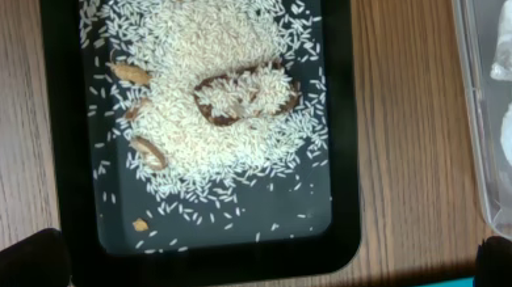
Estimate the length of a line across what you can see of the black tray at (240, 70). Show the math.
Actual span ≈ 21.0 cm
Edges: (47, 83), (351, 64)
Apparent span = √((351 - 47)² + (83 - 64)²) = 305 px
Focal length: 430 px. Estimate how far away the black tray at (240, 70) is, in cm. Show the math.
Depth = focal length · actual span / apparent span = 430 · 21.0 / 305 = 29.6 cm
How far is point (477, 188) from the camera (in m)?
0.330
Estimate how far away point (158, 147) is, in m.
0.295
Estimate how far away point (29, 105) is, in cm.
28.6
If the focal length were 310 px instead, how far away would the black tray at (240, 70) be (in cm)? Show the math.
Depth = focal length · actual span / apparent span = 310 · 21.0 / 305 = 21.3 cm
